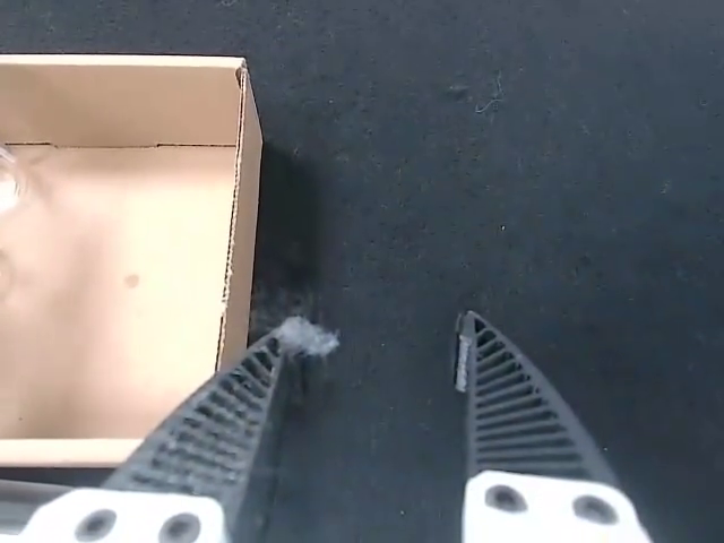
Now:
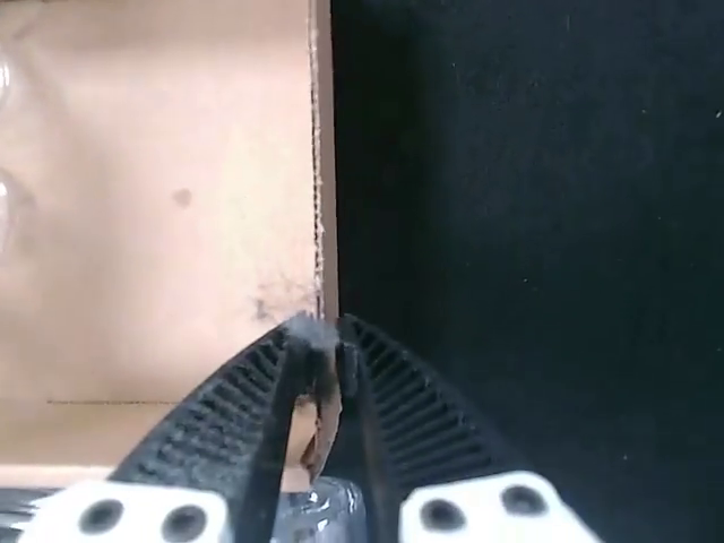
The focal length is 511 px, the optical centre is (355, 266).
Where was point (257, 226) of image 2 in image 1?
[180, 306]
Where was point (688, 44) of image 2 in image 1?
[490, 182]
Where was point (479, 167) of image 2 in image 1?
[353, 263]
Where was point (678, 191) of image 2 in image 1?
[494, 276]
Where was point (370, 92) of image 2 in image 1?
[274, 213]
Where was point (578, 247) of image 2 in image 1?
[428, 316]
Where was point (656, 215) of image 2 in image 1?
[481, 292]
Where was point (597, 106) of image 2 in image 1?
[433, 221]
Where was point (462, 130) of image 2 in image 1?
[340, 238]
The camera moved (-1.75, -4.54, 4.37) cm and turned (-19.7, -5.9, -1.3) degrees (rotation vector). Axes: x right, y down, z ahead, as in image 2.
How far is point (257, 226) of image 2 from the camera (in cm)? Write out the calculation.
Match in image 1: (180, 306)
Lens distortion: small
Without the rotation = (180, 306) rotated by (19.7, 5.9, 1.3) degrees = (234, 125)
Shift in y = 125 - 226 = -101 px
Pixels from centre = 125 - 266 = -141 px
Depth = (focal length * move down - pixels from centre * move ahead) / shift = (511 * (-4.54) - (-141) * 4.37) / (-101) = (-2319.94 - (-616.17)) / (-101) = -1703.77 / (-101) = 16.9 cm
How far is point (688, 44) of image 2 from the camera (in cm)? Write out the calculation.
Match in image 1: (490, 182)
Lens distortion: small
Without the rotation = (490, 182) rotated by (19.7, 5.9, 1.3) degrees = (575, -21)
Shift in x = 575 - 688 = -113 px
Pixels from centre = 575 - 355 = 220 px
Depth = (focal length * move right - pixels from centre * move ahead) / shift = (511 * (-1.75) - 220 * 4.37) / (-113) = (-894.25 - 961.4) / (-113) = -1855.65 / (-113) = 16.4 cm
